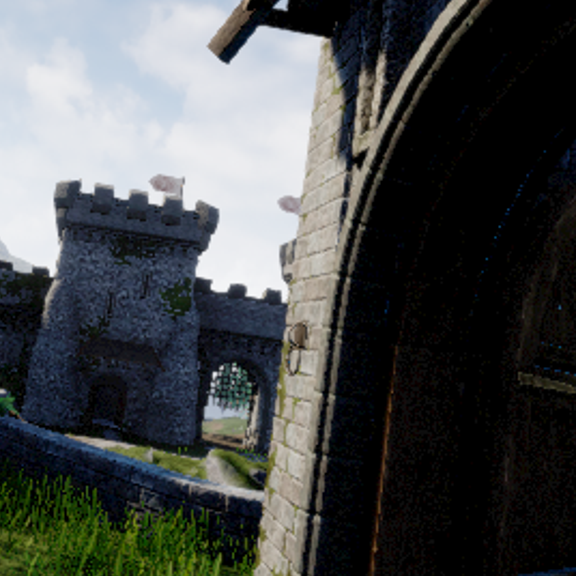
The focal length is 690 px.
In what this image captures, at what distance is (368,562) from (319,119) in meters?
3.46

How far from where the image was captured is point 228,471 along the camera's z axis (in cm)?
2067

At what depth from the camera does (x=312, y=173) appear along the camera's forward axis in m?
5.86

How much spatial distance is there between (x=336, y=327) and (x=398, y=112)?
4.29ft

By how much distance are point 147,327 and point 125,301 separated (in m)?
2.40

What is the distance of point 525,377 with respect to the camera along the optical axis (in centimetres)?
427

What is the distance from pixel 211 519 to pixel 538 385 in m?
3.88

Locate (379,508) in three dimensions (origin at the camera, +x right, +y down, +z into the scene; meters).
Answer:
(0.46, 1.24, 4.13)

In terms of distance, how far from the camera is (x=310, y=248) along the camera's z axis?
5.62 metres

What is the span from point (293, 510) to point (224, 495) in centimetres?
211

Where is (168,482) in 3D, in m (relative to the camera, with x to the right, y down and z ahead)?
(-1.31, 2.06, 7.23)

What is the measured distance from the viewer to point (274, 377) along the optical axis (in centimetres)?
5433

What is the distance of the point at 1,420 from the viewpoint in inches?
361

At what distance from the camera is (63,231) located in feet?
154

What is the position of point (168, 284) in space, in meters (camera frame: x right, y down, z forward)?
(-8.89, -0.23, 48.90)

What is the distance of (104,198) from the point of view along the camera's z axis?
46.8 metres

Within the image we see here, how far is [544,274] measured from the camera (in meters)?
4.45
